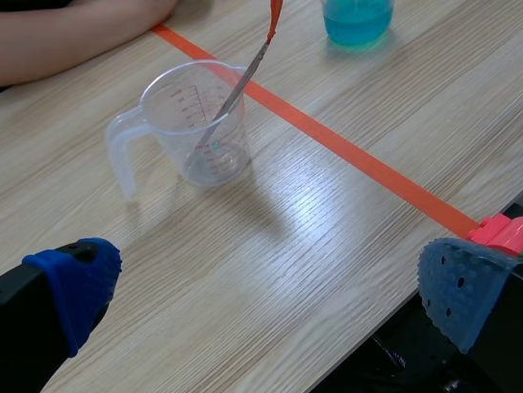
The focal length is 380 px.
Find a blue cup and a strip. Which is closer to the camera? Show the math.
Blue cup: at (355, 23), depth ≈ 41.6 cm
Strip: at (412, 193), depth ≈ 32.6 cm
Comparison: 32.6 < 41.6
Closer to the camera: strip
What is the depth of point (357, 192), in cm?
33.9
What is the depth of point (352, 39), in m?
0.43
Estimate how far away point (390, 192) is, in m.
0.33
